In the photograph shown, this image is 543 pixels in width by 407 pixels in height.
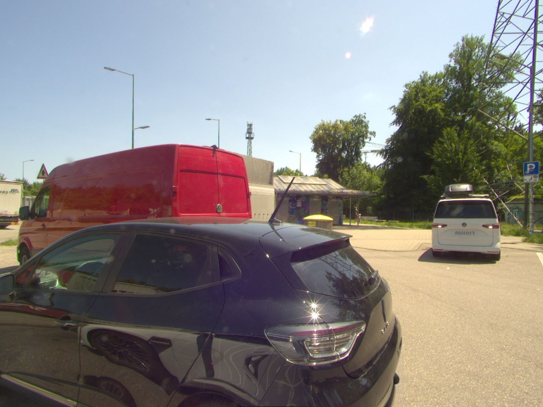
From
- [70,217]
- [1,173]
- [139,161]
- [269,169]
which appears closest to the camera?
[139,161]

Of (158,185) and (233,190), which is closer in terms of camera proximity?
(158,185)

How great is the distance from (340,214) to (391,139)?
31008 mm

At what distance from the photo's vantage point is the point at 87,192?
6.38 metres

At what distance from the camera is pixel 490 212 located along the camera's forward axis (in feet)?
31.6

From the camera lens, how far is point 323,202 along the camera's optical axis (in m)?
30.1

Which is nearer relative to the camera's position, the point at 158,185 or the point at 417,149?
the point at 158,185

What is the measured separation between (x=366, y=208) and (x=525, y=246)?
43460 millimetres

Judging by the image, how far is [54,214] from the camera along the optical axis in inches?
284

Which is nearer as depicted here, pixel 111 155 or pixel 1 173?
pixel 111 155

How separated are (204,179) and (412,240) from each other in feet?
47.1

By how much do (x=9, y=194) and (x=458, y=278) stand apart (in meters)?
34.0

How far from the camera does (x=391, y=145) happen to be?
2080 inches

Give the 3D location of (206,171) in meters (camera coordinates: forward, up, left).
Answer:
(5.38, 0.50, 1.04)

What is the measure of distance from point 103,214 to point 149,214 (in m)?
1.37

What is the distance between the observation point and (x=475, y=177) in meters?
31.8

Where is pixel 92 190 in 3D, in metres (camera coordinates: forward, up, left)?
(6.30, 0.24, 3.37)

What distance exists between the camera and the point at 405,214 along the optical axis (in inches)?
2123

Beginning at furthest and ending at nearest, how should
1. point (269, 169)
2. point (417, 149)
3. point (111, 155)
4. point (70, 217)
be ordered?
1. point (417, 149)
2. point (269, 169)
3. point (70, 217)
4. point (111, 155)

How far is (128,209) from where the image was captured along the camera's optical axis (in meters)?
5.49

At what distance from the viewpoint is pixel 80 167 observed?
671 cm

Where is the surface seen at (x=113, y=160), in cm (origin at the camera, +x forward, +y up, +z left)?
(601, 73, 283)

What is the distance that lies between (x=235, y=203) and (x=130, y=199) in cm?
172
